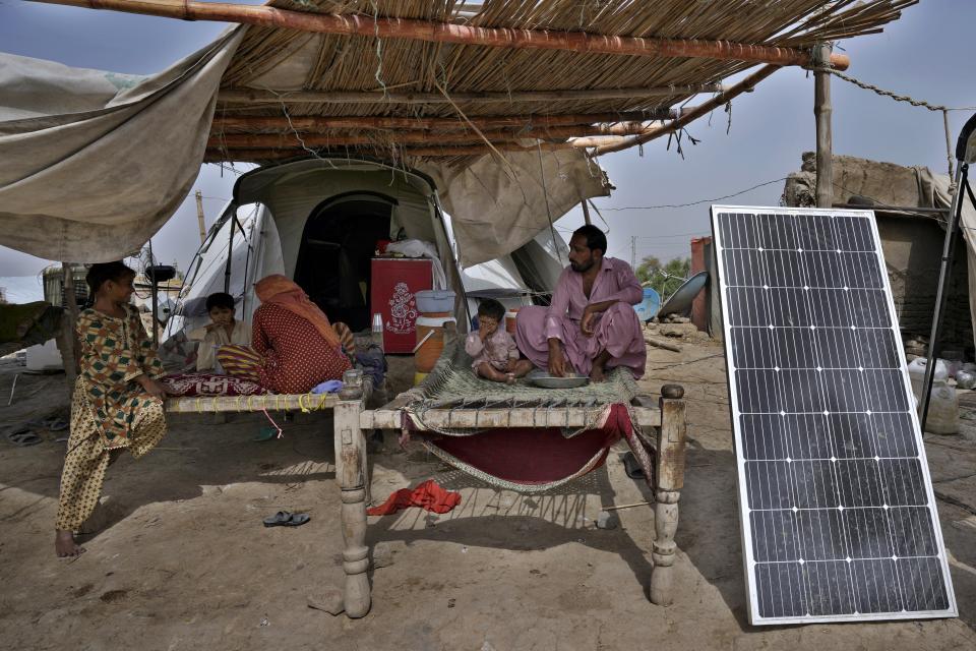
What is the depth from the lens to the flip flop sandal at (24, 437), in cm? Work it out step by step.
Edges: (8, 439), (39, 433)
Real size parallel to the image plane: about 25.8 cm
Apparent size = sqrt((39 - 8)^2 + (439 - 433)^2) = 32 px
Focal length: about 570 px
Distance = focal length * real size / apparent size = 570 * 25.8 / 32 = 459.6 cm
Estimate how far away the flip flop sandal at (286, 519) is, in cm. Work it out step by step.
Edges: (263, 520), (310, 519)
Real size parallel to the image plane: about 27.2 cm
Apparent size = sqrt((310 - 263)^2 + (520 - 519)^2) = 47 px
Distance = focal length * real size / apparent size = 570 * 27.2 / 47 = 329.9 cm
